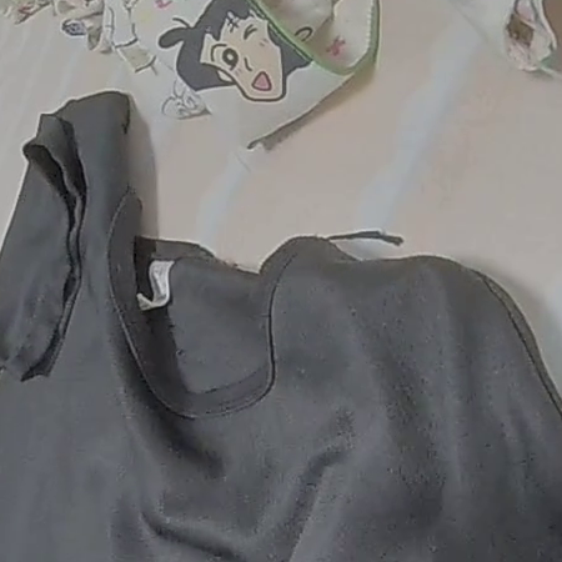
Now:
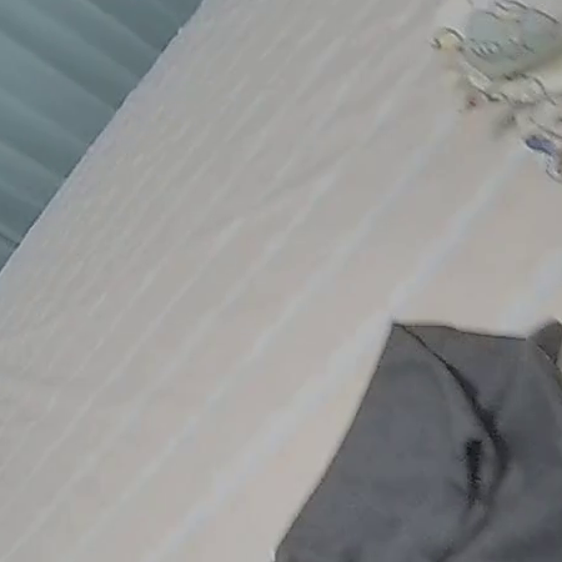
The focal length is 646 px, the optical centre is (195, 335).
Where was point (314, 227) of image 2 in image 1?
out of view
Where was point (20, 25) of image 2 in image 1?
out of view
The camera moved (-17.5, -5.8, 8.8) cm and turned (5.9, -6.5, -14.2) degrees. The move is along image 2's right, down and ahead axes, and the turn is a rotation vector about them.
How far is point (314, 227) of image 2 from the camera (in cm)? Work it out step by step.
Same point in image 1: out of view, so can't triangulate
Depth by eye: about 49.2 cm
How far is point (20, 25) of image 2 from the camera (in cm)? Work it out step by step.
Same point in image 1: out of view, so can't triangulate
Depth by eye: about 136.2 cm
